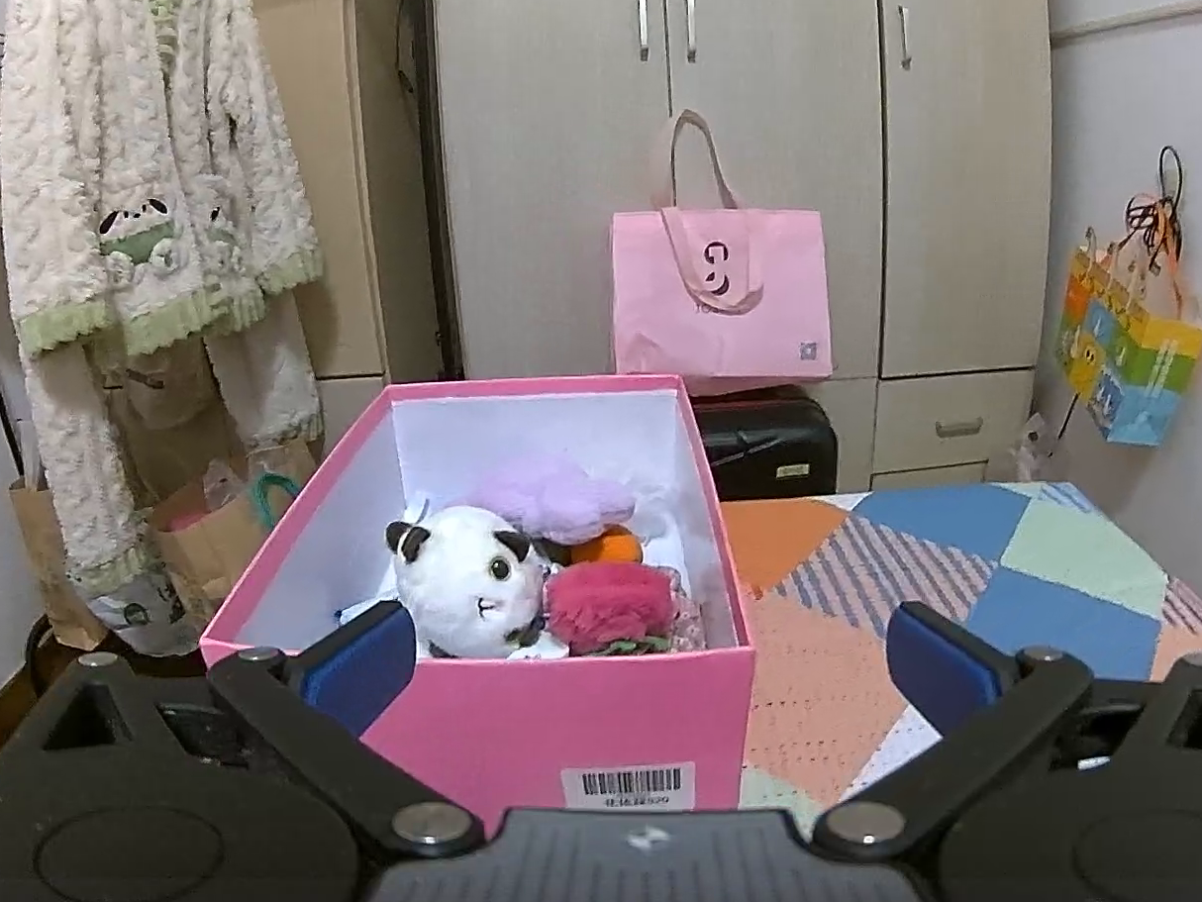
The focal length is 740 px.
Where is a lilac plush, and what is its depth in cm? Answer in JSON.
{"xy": [549, 497], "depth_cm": 40.3}
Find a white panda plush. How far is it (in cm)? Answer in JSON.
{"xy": [466, 573], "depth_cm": 32.1}
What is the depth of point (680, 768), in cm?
25.4
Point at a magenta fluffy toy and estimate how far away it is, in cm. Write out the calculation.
Position in the image: (598, 604)
Endpoints: (546, 616), (672, 590)
Size in the image = sqrt((672 - 546)**2 + (616 - 590)**2) = 129 px
True size ~ 6.1 cm
Depth = focal length * true size / size in the image = 740 * 6.1 / 129 = 35.0 cm
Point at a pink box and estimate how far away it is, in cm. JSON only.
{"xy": [494, 734], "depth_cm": 24.2}
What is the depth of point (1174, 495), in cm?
88.2
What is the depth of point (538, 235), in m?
1.112
